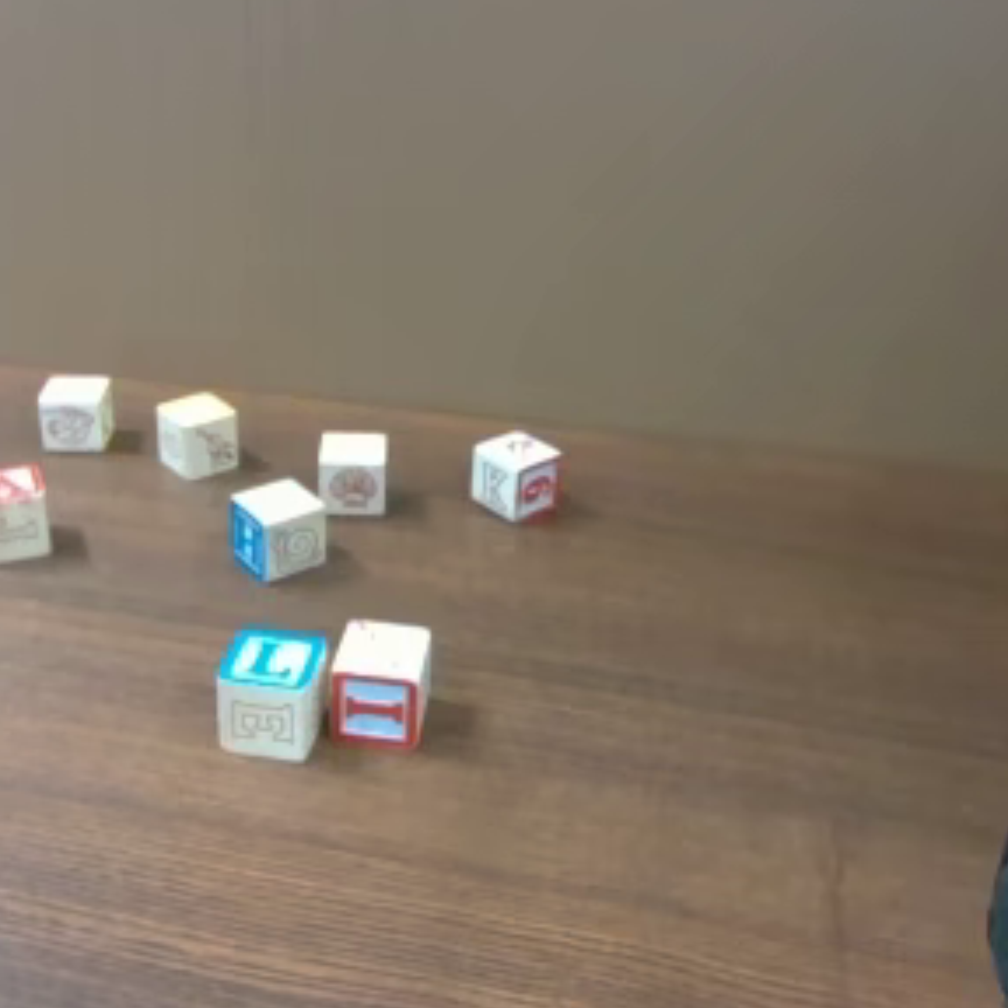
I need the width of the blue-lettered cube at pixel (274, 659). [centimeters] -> 3.3 centimeters
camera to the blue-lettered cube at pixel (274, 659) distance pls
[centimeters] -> 37.8 centimeters
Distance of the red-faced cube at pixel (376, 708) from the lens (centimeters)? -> 38.0 centimeters
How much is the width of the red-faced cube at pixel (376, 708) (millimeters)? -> 31 millimeters
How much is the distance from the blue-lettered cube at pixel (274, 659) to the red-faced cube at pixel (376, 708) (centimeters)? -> 3.8 centimeters
